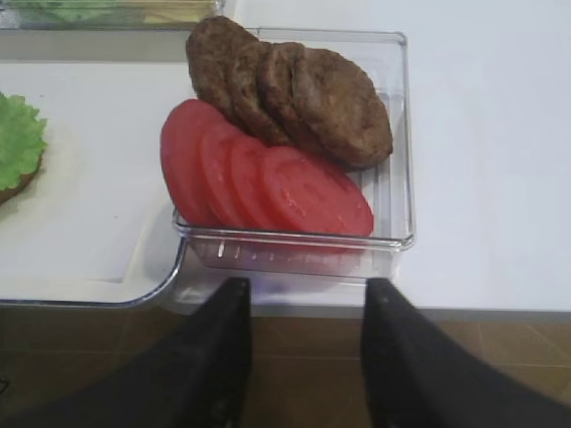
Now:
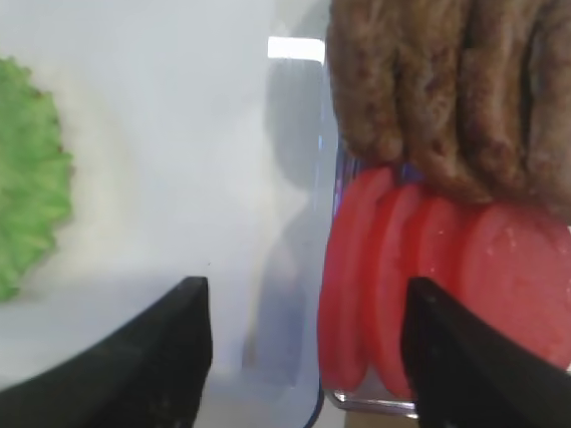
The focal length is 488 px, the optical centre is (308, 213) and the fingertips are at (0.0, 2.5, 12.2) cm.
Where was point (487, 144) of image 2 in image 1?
[268, 89]
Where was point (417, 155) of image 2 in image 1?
[237, 103]
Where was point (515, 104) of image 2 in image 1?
[284, 80]
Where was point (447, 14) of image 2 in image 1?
[248, 49]
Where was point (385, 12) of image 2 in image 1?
[215, 39]
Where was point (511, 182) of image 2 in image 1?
[288, 116]
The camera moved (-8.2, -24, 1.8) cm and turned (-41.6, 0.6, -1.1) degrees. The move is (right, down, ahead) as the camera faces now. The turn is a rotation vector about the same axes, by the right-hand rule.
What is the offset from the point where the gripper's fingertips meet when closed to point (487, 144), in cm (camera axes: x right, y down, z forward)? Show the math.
Same point in image 1: (268, 89)
Lens distortion: small
With the camera's turn undone = (268, 89) rotated by (41.6, -0.6, 1.1) degrees = (241, -509)
Shift in y = -509 - 144 = -653 px
Pixels from centre = -509 - 213 = -722 px
Depth = (focal length * move down - pixels from centre * move ahead) / shift = (488 * (-24) - (-722) * 1.8) / (-653) = (-11712 - (-1299.6)) / (-653) = -10412.4 / (-653) = 15.9 cm
Right of the camera = (x - centre x) * depth / focal length = (487 - 308) * 15.9 / 488 = 5.8 cm
Down from the camera = (y - centre y) * depth / focal length = (144 - 213) * 15.9 / 488 = -2.2 cm
Offset = (right, down, depth) - fingertips = (5.8, -2.2, 15.9) - (0.0, 2.5, 12.2) = (5.8, -4.7, 3.7) cm
If I closed now, would that point be between the fingertips? no
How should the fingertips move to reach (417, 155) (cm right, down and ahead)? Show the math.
Same point in image 1: (237, 103)
Lens distortion: small
With the camera's turn undone = (237, 103) rotated by (41.6, -0.6, 1.1) degrees = (190, -471)
Shift in y = -471 - 155 = -626 px
Pixels from centre = -471 - 213 = -684 px
Depth = (focal length * move down - pixels from centre * move ahead) / shift = (488 * (-24) - (-684) * 1.8) / (-626) = (-11712 - (-1231.2)) / (-626) = -10480.8 / (-626) = 16.7 cm
Right of the camera = (x - centre x) * depth / focal length = (417 - 308) * 16.7 / 488 = 3.7 cm
Down from the camera = (y - centre y) * depth / focal length = (155 - 213) * 16.7 / 488 = -2.0 cm
Offset = (right, down, depth) - fingertips = (3.7, -2.0, 16.7) - (0.0, 2.5, 12.2) = (3.7, -4.5, 4.5) cm
If I closed now, would that point be between the fingertips? no
